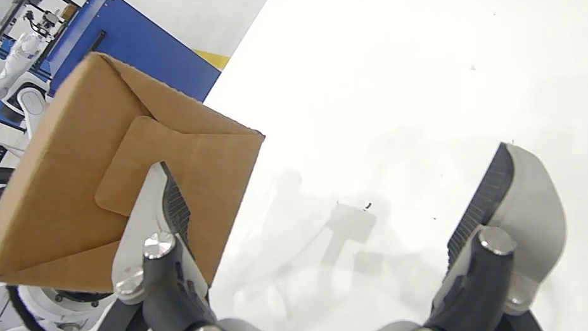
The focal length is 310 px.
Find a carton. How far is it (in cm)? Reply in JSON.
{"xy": [108, 179], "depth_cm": 11.6}
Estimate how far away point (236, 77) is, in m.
0.642
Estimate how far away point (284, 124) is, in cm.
50.0
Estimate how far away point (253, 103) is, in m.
0.572
